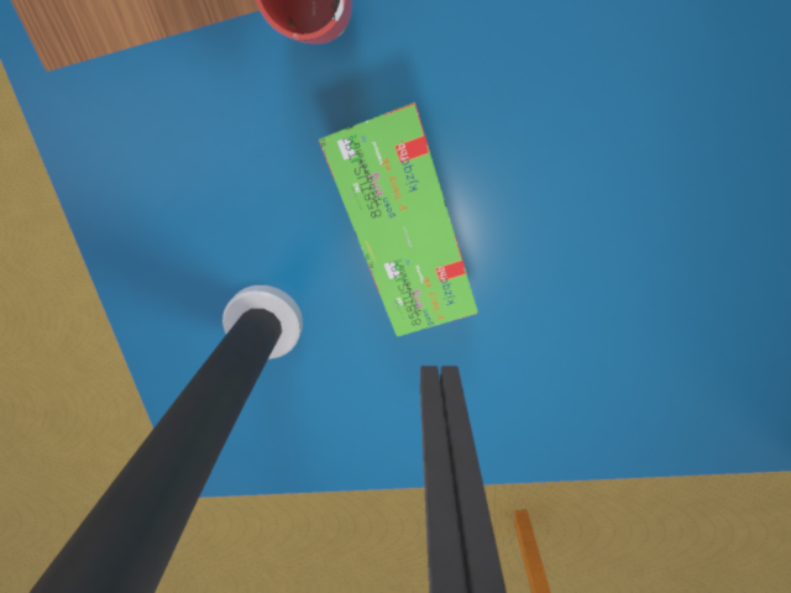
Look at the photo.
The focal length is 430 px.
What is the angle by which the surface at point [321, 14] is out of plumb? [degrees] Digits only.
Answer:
90
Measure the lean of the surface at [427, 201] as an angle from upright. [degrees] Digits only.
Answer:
90
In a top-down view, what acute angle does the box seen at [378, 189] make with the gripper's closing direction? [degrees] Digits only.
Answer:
71
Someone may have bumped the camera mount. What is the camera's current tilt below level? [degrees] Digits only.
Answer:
66
